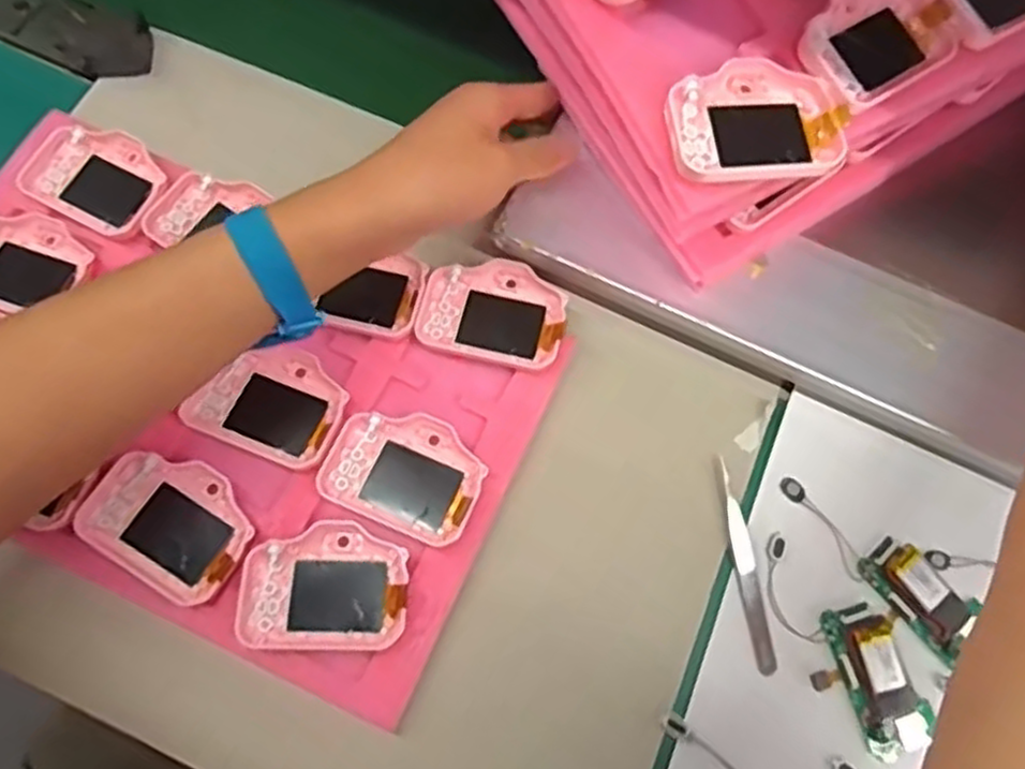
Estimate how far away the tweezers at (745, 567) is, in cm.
43.1
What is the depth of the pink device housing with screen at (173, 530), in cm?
41.3
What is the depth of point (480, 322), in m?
0.453
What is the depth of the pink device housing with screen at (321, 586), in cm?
40.5
